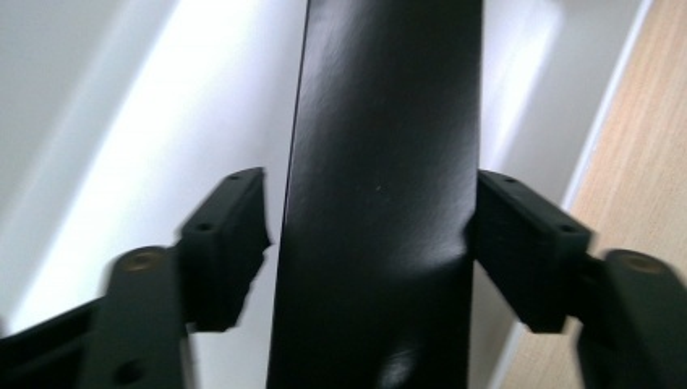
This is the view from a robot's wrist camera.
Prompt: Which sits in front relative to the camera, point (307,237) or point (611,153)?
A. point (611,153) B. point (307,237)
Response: B. point (307,237)

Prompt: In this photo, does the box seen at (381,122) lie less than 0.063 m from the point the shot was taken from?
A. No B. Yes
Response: A. No

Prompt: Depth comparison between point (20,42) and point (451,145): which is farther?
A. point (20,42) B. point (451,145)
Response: A. point (20,42)

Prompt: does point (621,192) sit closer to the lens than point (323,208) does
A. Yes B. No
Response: B. No

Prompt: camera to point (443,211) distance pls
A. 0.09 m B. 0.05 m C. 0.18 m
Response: A. 0.09 m

